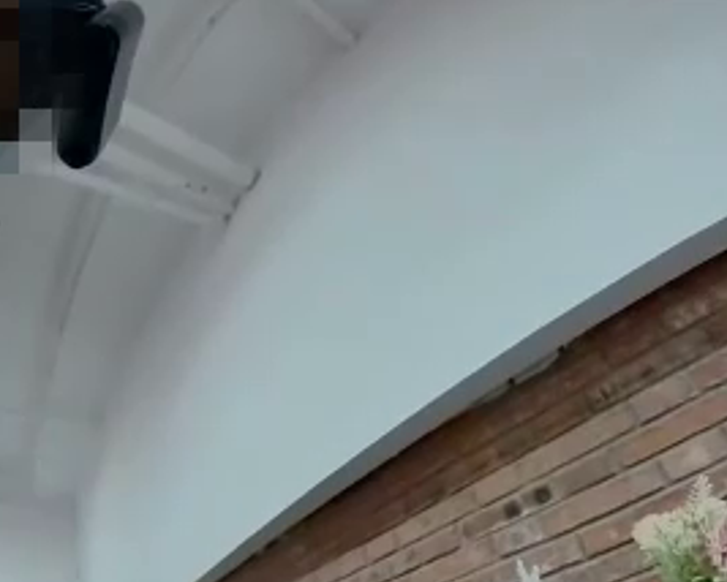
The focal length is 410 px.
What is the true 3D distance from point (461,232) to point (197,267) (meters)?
Best guess: 1.528m.
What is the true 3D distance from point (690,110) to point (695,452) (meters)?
Best guess: 0.608m.
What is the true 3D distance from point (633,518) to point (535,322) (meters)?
Best guess: 0.377m.
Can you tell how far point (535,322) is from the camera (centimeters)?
It's about 65.1cm away.
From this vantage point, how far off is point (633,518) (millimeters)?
493mm or so.
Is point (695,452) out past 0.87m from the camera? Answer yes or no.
No
